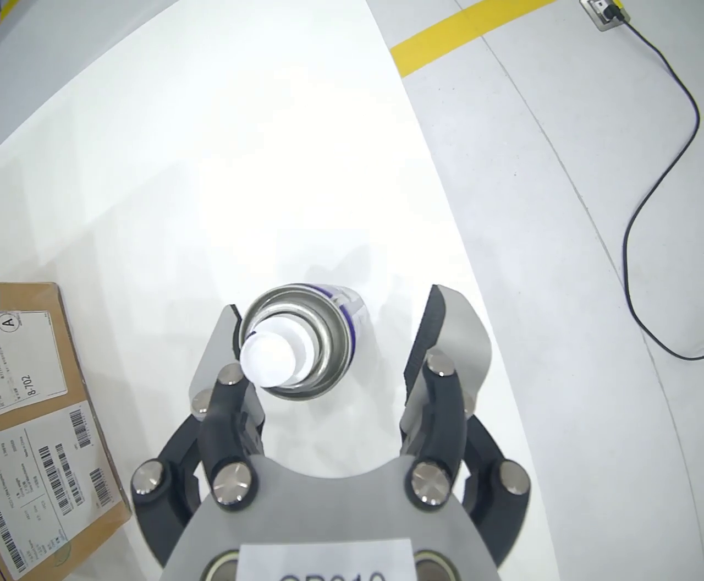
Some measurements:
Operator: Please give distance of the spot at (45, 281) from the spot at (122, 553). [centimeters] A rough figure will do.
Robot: 26 centimeters.
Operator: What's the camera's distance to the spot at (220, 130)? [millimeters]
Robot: 198 millimeters.
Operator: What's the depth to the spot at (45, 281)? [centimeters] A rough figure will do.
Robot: 22 centimeters.
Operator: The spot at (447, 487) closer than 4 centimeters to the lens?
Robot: Nope.
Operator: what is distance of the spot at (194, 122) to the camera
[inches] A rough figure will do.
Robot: 8 inches.
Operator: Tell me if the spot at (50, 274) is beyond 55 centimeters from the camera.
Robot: Nope.
